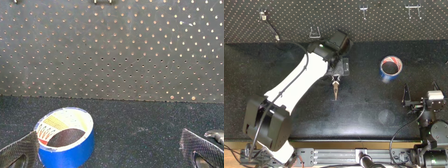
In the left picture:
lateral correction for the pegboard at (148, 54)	right
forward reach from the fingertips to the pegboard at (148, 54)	24.3 centimeters
